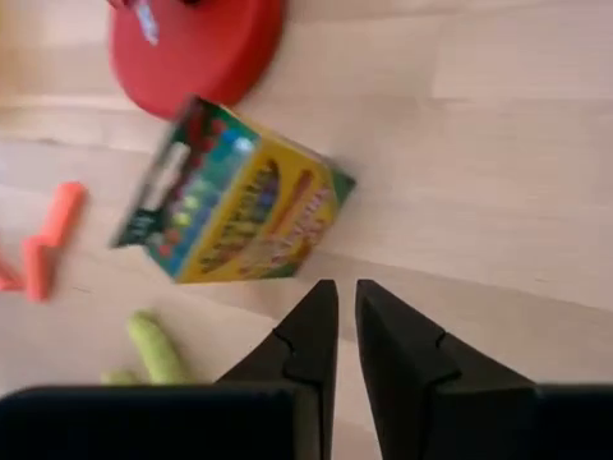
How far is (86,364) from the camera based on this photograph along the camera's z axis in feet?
1.15

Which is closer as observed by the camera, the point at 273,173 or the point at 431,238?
the point at 273,173

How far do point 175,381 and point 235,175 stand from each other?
0.18 metres

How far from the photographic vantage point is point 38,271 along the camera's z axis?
36.7 centimetres

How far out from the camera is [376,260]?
9.28 inches

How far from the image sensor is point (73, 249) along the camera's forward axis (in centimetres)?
36.6

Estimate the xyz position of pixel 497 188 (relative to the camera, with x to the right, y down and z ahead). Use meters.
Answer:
(0.096, -0.021, 0.208)

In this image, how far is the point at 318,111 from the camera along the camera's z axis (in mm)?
259

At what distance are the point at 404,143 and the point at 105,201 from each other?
0.25m

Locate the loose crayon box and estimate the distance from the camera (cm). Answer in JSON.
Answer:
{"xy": [234, 193], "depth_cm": 16.5}

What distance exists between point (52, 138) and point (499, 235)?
1.294ft

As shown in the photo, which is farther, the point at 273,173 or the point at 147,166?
the point at 147,166

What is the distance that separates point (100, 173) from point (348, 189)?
0.23 m

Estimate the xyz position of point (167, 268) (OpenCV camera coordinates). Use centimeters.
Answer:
(-5.8, 1.6, 17.4)

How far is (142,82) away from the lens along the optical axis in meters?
0.30

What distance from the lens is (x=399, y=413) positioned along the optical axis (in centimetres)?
7.4

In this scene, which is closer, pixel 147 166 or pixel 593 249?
pixel 593 249

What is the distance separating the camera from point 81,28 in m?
0.38
